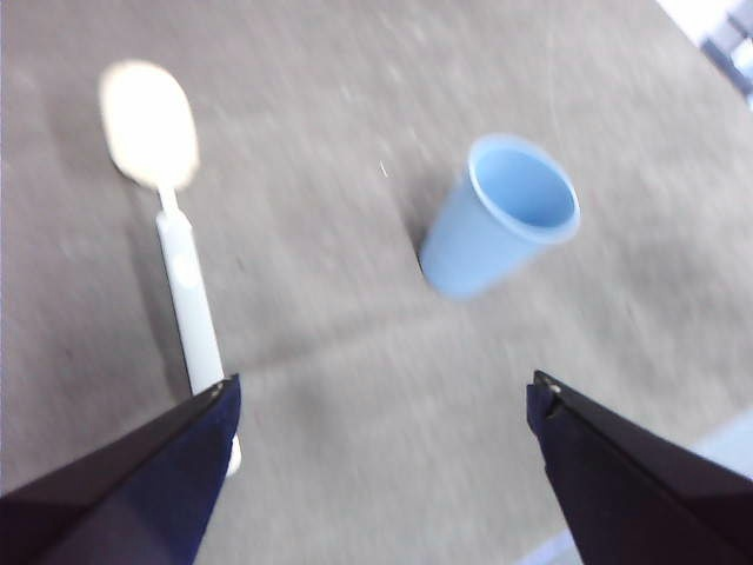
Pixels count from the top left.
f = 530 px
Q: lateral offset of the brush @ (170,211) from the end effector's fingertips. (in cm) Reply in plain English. Just about 14.2 cm left.
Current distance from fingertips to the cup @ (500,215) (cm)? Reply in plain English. I'd put it at 21.5 cm.
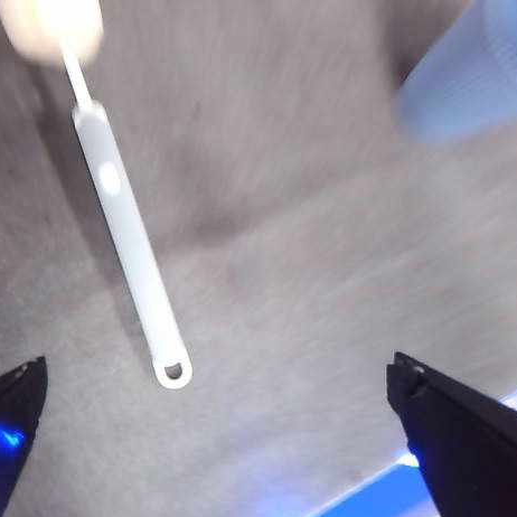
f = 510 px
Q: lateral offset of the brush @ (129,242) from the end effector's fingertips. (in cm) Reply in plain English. Just about 5.1 cm left.
